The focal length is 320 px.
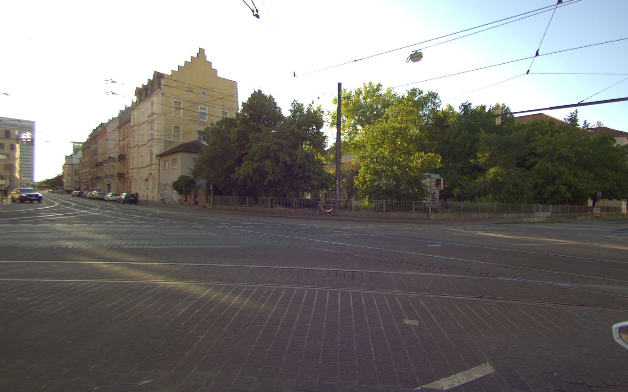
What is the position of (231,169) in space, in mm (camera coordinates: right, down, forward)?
(-7925, -2619, 30070)

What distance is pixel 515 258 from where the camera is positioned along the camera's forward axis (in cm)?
831

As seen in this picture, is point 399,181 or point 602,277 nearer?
point 602,277

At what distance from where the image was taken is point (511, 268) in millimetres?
7223

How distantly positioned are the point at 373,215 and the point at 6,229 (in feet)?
67.2

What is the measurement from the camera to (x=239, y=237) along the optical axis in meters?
10.6

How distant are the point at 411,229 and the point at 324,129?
15697 mm

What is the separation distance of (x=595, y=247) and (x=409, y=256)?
7474mm

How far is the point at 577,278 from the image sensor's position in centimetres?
638

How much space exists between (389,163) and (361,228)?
39.7 ft

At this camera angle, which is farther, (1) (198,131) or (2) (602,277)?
(1) (198,131)

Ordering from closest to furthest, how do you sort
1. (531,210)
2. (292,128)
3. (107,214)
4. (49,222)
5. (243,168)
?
(49,222) → (107,214) → (243,168) → (292,128) → (531,210)

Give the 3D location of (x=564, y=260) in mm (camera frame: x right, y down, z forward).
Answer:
(6568, 1571, 8521)

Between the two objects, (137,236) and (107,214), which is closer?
(137,236)

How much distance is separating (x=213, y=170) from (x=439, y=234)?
21.5 metres

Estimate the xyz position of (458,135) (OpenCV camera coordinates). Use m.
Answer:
(20.22, -8.56, 45.77)

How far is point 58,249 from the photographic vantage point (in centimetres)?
763

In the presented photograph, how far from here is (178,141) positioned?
47845 mm

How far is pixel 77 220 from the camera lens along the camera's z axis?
1430 centimetres

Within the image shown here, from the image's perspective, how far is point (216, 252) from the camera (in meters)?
7.91

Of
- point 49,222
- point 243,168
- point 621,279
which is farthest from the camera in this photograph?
point 243,168

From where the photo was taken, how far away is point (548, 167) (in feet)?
120

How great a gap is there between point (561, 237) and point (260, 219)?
565 inches
